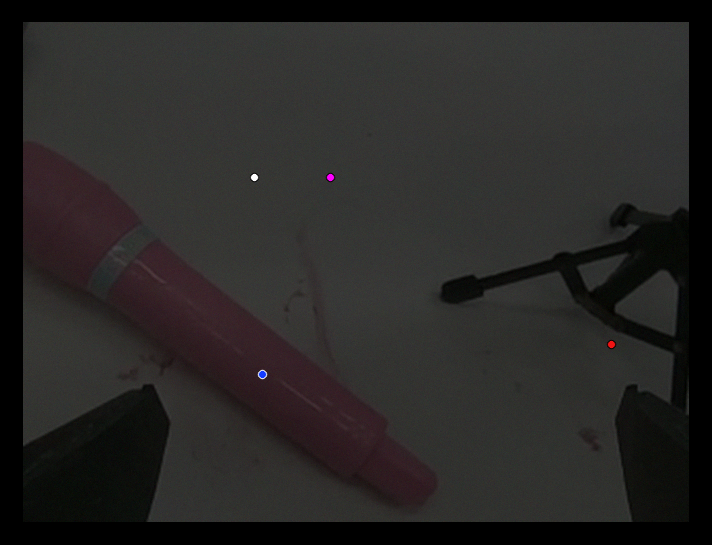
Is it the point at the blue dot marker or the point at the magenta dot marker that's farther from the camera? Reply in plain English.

Looking at the point at the blue dot marker and the point at the magenta dot marker, the one further back is the point at the magenta dot marker.

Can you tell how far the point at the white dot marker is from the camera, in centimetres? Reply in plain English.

In camera coordinates, the point at the white dot marker has a depth of 43.9 centimetres.

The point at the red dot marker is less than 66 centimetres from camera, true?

yes

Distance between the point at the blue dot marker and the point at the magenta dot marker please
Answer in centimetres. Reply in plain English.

Straight-line distance, the point at the blue dot marker to the point at the magenta dot marker: 14.5 centimetres.

